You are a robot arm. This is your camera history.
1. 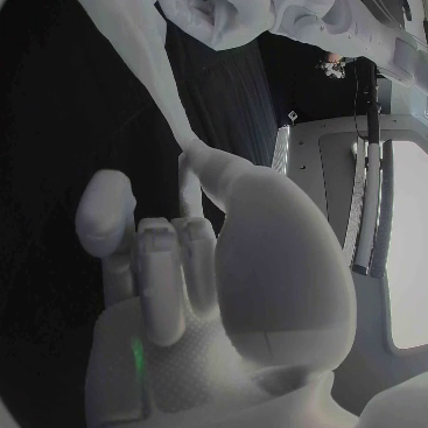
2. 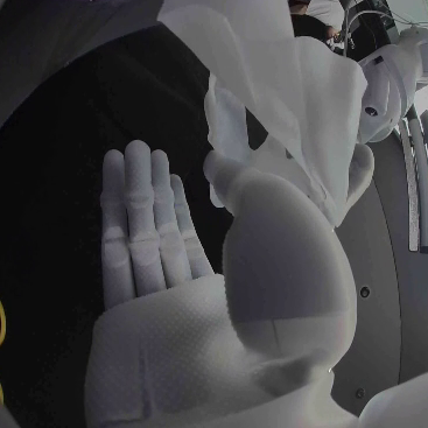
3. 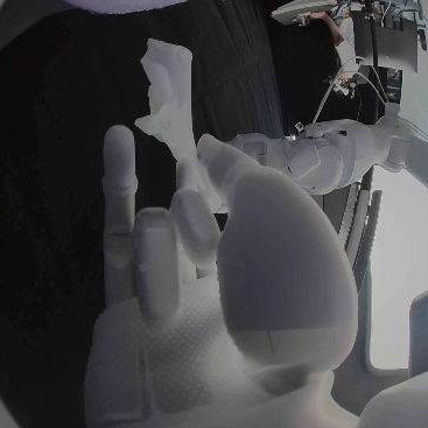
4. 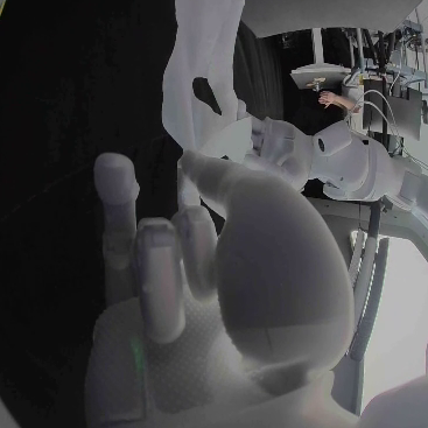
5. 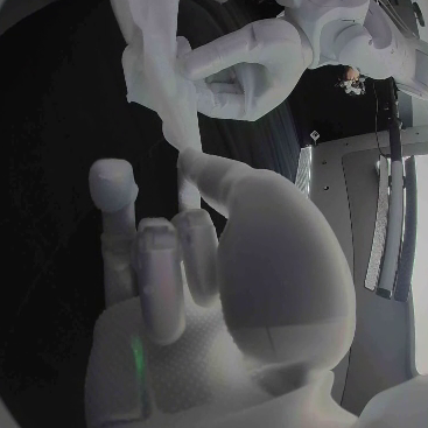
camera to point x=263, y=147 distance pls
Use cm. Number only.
140
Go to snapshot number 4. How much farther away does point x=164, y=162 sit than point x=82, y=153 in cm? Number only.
29
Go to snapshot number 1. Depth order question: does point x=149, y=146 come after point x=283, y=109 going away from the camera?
No.
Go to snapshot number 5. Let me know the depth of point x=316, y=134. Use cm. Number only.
216
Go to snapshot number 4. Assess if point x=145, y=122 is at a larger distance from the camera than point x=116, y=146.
Yes.
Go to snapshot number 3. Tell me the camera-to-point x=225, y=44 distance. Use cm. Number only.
97
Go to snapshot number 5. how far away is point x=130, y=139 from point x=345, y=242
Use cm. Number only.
180
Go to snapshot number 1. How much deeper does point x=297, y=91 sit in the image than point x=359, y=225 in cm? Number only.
164
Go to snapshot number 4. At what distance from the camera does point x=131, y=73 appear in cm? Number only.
42
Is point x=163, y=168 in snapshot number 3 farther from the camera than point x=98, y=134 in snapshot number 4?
Yes.
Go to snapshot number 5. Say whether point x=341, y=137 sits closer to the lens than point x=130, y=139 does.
No.
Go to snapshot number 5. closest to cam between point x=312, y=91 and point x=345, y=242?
point x=345, y=242
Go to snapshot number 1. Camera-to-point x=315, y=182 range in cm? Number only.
163
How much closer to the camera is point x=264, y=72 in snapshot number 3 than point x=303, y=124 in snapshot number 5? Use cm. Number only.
55
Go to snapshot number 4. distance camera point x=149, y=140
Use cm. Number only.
56
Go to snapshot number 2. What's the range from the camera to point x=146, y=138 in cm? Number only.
54
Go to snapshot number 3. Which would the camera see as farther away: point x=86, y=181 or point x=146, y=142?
point x=146, y=142
